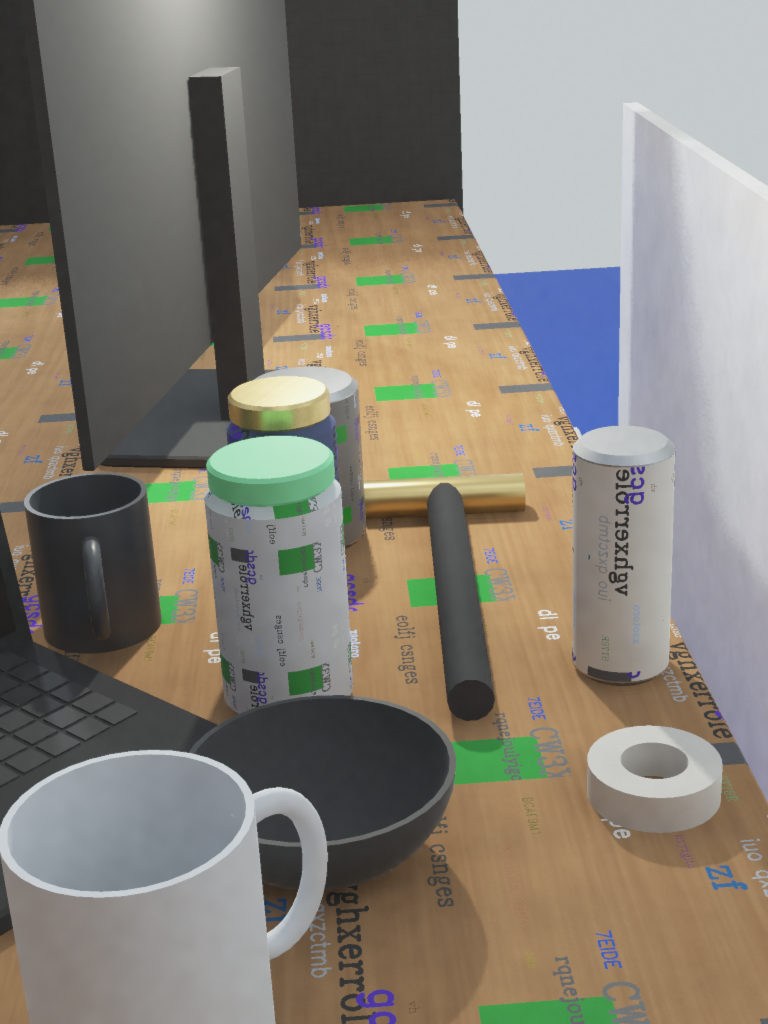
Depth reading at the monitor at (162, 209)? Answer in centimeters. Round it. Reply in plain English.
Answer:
107 centimeters.
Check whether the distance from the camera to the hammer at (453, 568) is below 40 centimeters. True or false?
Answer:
False
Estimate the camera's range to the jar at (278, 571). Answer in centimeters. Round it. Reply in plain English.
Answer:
That's 76 centimeters.
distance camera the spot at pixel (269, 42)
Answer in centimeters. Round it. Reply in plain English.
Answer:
Somewhere near 136 centimeters.
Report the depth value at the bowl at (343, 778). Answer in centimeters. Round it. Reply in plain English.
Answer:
That's 73 centimeters.
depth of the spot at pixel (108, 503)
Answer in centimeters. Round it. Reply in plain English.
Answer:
Close to 92 centimeters.
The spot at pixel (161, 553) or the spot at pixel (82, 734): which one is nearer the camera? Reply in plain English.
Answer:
The spot at pixel (82, 734) is closest.
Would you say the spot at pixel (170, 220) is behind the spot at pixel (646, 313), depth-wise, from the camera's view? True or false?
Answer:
False
